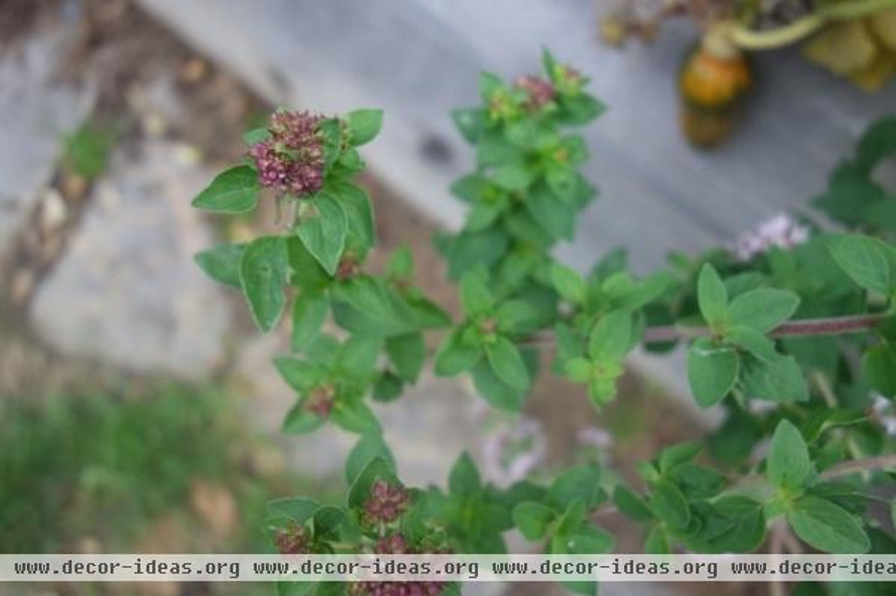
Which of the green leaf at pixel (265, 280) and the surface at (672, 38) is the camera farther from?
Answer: surface at (672, 38)
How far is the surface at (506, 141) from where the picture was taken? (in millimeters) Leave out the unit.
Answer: 532
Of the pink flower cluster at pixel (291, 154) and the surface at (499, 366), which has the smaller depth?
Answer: pink flower cluster at pixel (291, 154)
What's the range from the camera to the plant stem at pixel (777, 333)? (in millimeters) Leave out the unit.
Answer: 479
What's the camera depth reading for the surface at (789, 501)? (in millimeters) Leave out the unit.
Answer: 447
